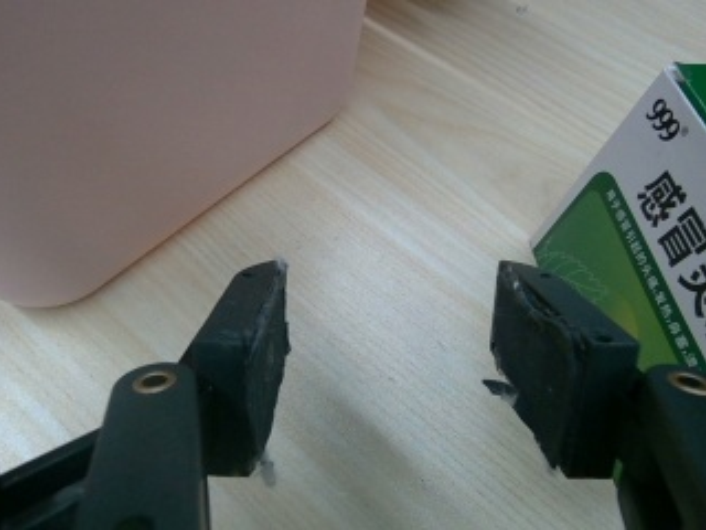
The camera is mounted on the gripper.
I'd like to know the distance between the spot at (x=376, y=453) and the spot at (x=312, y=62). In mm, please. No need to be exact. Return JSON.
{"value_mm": 122}
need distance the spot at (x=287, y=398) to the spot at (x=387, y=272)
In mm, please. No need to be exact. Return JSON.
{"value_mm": 54}
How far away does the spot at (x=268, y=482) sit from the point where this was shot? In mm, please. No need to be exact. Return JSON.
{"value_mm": 125}
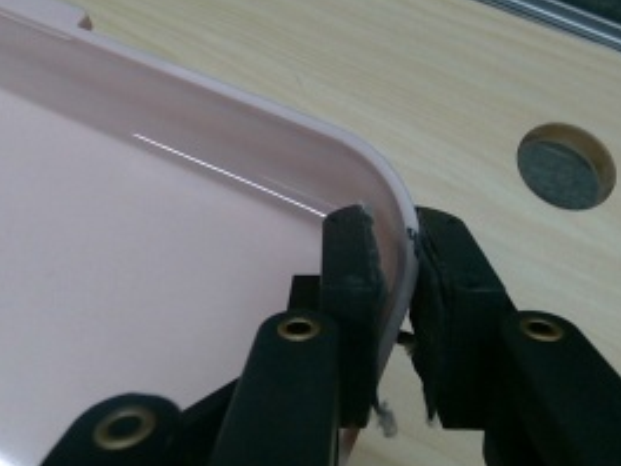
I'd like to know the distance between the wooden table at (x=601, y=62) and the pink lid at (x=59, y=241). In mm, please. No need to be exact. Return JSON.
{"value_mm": 280}
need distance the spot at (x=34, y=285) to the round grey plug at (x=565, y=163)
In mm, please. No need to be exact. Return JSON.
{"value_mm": 243}
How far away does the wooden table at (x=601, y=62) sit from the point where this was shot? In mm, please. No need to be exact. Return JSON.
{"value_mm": 270}
